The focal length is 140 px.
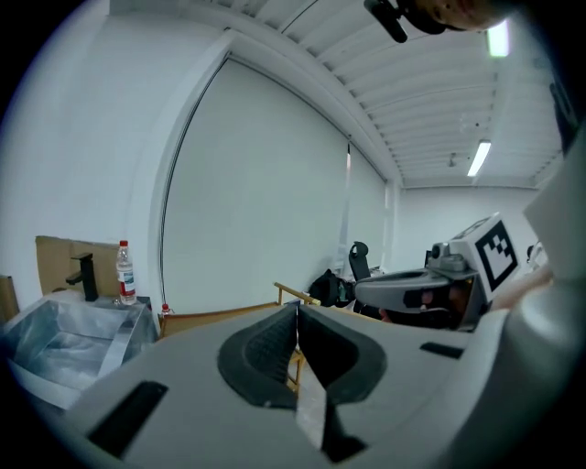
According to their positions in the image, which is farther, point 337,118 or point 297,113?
point 337,118

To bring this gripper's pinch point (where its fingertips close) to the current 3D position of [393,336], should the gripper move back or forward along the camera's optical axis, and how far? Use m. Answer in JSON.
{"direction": "back", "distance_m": 0.062}

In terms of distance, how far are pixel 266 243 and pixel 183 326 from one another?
2.368 feet

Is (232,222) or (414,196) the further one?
(414,196)

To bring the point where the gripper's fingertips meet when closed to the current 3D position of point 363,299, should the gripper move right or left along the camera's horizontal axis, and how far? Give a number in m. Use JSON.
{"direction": "right", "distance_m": 0.074}

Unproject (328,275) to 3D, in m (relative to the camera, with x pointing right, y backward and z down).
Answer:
(0.341, -1.354, 0.423)

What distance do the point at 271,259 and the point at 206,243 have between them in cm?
48.1

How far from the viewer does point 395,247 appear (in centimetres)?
292.7

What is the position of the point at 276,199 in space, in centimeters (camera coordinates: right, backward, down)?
(-14.6, -104.3, -27.1)

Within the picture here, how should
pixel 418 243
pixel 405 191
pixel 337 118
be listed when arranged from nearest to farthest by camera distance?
1. pixel 337 118
2. pixel 418 243
3. pixel 405 191

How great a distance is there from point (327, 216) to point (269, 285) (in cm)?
92.3

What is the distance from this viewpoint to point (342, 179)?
1.661 m

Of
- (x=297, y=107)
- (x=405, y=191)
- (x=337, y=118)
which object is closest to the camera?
(x=297, y=107)

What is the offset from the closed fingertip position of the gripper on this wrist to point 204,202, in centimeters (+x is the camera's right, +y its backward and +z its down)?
(-53.9, -60.5, -23.7)

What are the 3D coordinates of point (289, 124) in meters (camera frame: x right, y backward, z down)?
(-0.048, -1.083, -1.028)

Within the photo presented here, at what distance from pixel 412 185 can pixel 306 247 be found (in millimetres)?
3958

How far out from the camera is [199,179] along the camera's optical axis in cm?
68.2

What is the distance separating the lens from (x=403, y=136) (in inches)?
67.84

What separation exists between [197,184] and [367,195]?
2376 mm

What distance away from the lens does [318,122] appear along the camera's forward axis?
1.334m

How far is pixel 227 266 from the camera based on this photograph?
821 mm

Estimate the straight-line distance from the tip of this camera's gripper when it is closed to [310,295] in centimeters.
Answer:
132.0

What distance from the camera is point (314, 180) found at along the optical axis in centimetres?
132.1

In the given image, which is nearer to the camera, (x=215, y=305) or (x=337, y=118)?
(x=215, y=305)

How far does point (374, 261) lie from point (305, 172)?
233.0 cm

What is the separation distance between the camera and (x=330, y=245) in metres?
1.530

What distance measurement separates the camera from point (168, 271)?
1.927 ft
